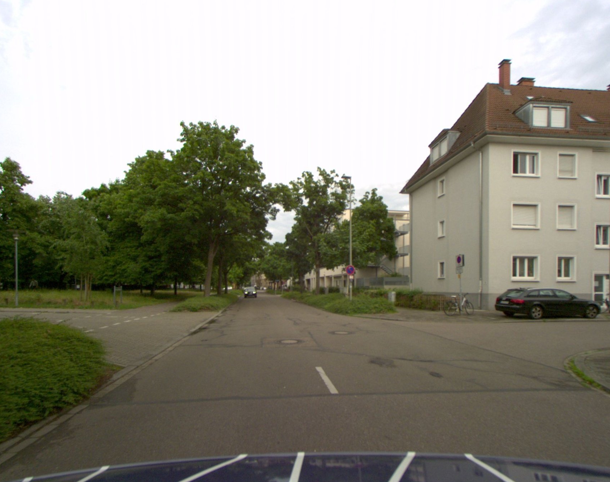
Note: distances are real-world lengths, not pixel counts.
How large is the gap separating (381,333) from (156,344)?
720 cm

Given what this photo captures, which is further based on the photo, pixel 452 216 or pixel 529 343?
pixel 452 216

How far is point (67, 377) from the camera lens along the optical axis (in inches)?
164

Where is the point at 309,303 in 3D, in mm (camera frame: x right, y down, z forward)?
(415, 6011, 30367)

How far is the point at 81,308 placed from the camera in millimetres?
18002

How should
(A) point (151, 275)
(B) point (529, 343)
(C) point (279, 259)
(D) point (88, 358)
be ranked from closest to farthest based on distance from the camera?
(D) point (88, 358) → (B) point (529, 343) → (A) point (151, 275) → (C) point (279, 259)

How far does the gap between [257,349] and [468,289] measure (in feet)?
56.4

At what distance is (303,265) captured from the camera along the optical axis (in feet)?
141

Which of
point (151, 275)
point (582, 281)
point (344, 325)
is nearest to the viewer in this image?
point (344, 325)

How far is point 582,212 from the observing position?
20169mm

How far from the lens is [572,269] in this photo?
1985cm

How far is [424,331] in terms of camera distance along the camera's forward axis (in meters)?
11.6

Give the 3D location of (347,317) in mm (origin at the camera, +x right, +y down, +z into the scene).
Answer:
(2314, 4215, 17436)

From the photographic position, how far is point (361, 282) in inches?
1705

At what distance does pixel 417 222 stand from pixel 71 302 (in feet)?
86.3

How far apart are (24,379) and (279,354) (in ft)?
16.3

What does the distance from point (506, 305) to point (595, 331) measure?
353 centimetres

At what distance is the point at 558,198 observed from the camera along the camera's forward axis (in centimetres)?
2014

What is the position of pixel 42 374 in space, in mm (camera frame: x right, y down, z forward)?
(-3280, 1670, 3839)

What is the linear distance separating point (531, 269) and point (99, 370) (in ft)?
74.2

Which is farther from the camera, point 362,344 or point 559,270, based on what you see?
point 559,270

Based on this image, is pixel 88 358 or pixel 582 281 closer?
pixel 88 358

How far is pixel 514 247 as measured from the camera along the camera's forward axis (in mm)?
19365
